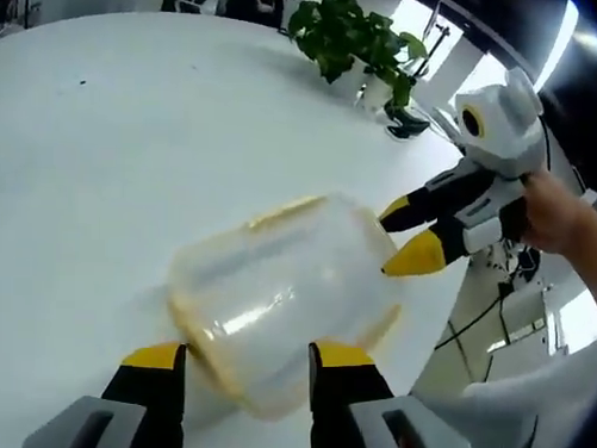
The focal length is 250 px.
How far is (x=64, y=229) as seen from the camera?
14.8cm

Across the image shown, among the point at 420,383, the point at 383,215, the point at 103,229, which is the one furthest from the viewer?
the point at 420,383

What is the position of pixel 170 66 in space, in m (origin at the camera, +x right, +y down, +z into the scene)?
(-0.219, -0.292, 0.351)

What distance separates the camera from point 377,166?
0.45 m

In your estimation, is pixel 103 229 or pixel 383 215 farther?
pixel 383 215

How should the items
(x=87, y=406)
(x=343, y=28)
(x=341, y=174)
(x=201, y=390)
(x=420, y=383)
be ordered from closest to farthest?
1. (x=87, y=406)
2. (x=201, y=390)
3. (x=341, y=174)
4. (x=343, y=28)
5. (x=420, y=383)

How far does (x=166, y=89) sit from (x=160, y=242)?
0.862ft

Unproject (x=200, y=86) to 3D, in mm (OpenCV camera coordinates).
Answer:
(-151, -227, 346)

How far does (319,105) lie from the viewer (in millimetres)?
484

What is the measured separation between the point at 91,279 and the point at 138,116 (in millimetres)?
218

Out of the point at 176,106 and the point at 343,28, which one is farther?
the point at 343,28

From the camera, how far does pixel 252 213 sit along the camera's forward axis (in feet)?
0.83

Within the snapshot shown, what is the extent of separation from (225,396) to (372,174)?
386 mm

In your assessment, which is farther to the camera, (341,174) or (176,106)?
(341,174)

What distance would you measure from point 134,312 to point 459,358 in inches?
86.97

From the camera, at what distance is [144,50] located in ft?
1.16

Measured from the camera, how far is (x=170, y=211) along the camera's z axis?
0.21 metres

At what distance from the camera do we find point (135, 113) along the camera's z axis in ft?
0.83

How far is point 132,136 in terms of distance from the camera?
9.19 inches

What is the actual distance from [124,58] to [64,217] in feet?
1.20

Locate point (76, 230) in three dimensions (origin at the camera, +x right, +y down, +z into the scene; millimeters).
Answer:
(-187, 5, 154)

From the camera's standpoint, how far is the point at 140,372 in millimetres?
66

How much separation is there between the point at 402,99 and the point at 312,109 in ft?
0.92
